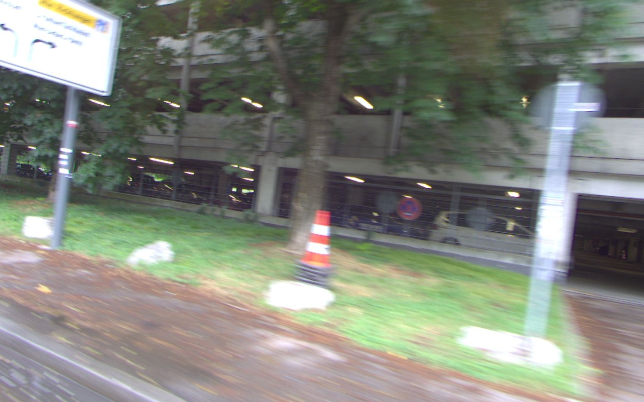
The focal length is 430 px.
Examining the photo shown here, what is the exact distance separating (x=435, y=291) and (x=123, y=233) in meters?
6.58

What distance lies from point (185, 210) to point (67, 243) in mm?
7675

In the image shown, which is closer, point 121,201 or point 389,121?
point 389,121

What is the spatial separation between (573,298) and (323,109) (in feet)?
21.0

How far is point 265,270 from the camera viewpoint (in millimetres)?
6995

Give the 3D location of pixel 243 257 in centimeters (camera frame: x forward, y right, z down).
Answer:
(764, -141, 97)

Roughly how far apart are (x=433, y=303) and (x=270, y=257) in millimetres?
2927

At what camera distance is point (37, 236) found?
7752 millimetres

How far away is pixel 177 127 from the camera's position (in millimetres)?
13030

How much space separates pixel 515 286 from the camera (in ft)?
27.8

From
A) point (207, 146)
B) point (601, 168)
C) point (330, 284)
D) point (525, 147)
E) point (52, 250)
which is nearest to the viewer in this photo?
point (330, 284)

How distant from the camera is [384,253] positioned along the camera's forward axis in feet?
33.1

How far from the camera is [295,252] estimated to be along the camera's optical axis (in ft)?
26.6

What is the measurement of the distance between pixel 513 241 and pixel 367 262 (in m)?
8.91

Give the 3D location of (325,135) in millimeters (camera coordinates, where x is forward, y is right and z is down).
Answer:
(8336, 69, -1203)

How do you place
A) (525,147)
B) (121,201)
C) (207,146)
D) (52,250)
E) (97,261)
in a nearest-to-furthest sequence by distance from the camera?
(97,261), (52,250), (525,147), (207,146), (121,201)

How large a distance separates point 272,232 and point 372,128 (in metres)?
3.95

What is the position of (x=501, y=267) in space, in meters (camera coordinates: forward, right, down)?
(10.55, 4.21, 1.52)

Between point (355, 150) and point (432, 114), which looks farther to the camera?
point (355, 150)

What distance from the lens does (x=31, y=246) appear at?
726 centimetres

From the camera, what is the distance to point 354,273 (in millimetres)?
7360

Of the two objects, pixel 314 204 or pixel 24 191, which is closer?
pixel 314 204

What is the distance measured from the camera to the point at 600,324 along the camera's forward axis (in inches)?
284
